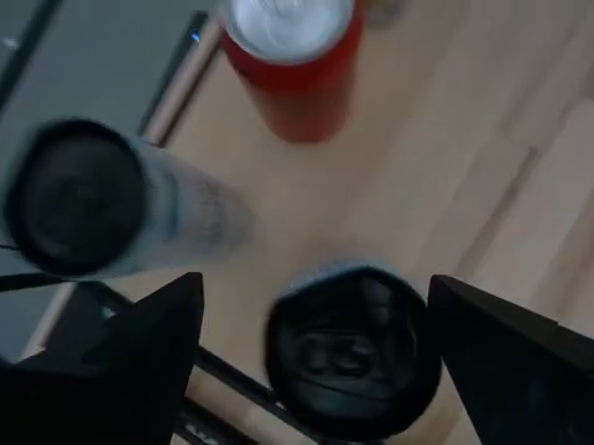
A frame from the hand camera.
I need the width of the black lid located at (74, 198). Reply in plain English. Width-wise, the black lid located at (74, 198) comes in at 47 mm.
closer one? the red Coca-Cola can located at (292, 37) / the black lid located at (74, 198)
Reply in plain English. Between the red Coca-Cola can located at (292, 37) and the black lid located at (74, 198), the one closer to the camera is the black lid.
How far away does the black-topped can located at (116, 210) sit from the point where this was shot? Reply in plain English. The scene depth at the black-topped can located at (116, 210) is 133 mm.
